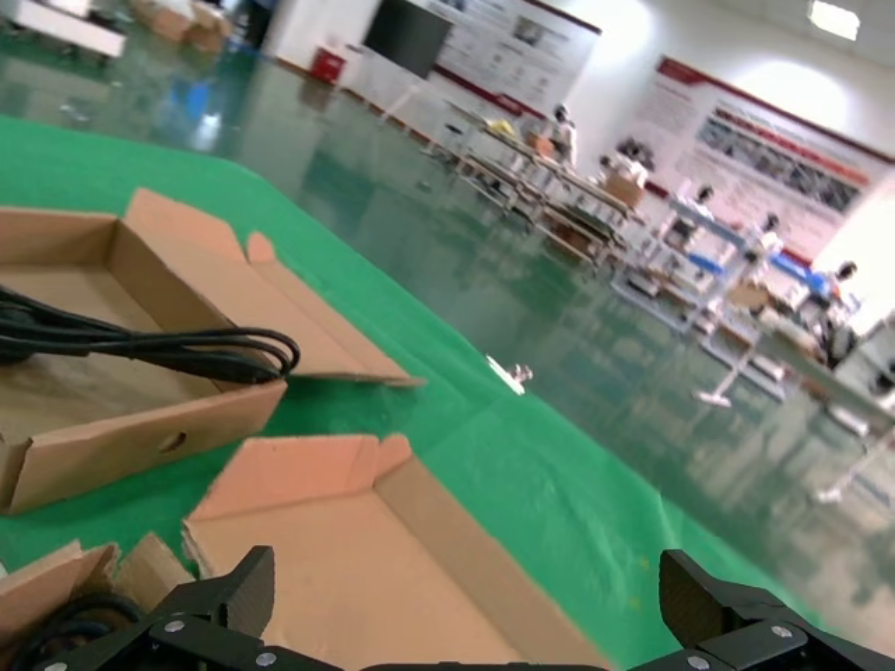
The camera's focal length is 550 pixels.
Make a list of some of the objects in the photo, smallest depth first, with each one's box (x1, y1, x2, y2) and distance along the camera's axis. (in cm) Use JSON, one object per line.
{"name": "black cable", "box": [8, 594, 144, 671], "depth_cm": 25.1}
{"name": "open cardboard box", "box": [0, 535, 192, 668], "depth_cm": 26.8}
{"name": "black cable", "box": [0, 287, 301, 384], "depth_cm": 34.7}
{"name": "open cardboard box", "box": [0, 190, 417, 512], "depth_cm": 34.7}
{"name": "open cardboard box", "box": [185, 435, 606, 670], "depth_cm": 35.8}
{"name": "open cardboard box", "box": [726, 281, 772, 310], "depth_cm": 314.4}
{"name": "wall poster board", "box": [621, 59, 891, 263], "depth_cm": 473.5}
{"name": "open cardboard box", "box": [603, 172, 646, 208], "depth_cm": 497.7}
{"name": "open cardboard box", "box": [186, 1, 232, 53], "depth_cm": 553.2}
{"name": "wall poster board", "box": [427, 0, 600, 116], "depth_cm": 571.4}
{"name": "black monitor screen", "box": [364, 0, 452, 78], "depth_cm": 603.9}
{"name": "red box", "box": [309, 48, 345, 85], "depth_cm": 621.3}

